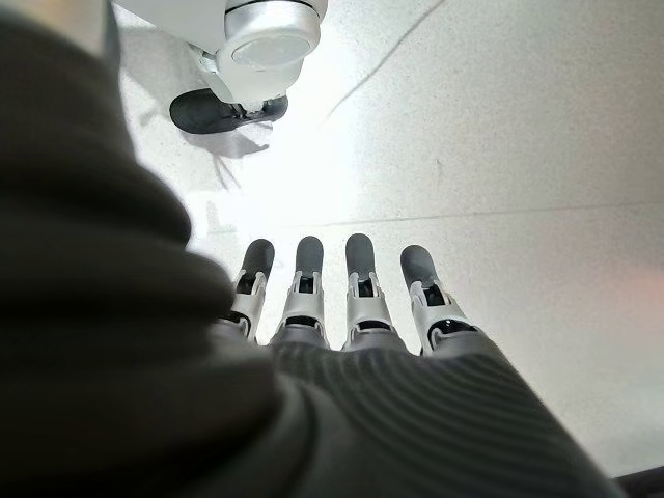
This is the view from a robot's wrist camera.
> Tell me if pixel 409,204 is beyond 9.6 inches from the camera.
Yep.
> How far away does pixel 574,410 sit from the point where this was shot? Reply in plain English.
Its depth is about 31.7 inches.
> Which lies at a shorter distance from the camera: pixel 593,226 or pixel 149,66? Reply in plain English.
Going with pixel 149,66.
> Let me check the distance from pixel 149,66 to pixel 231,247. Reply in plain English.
Best guess: 11.3 inches.
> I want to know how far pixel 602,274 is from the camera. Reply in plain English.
Approximately 27.4 inches.
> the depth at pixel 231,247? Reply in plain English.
Looks like 20.7 inches.
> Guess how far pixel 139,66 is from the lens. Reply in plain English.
Depth: 16.9 inches.
